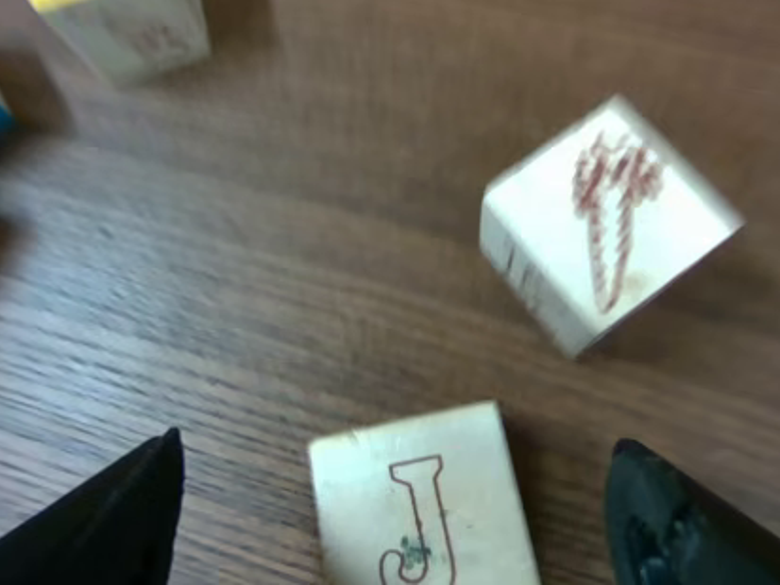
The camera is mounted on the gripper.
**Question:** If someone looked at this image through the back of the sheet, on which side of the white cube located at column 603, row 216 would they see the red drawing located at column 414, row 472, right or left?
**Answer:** right

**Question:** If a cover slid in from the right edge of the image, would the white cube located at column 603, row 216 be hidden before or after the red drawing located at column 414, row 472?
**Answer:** before

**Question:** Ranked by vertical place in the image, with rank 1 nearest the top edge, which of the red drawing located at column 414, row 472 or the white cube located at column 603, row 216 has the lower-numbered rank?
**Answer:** the white cube

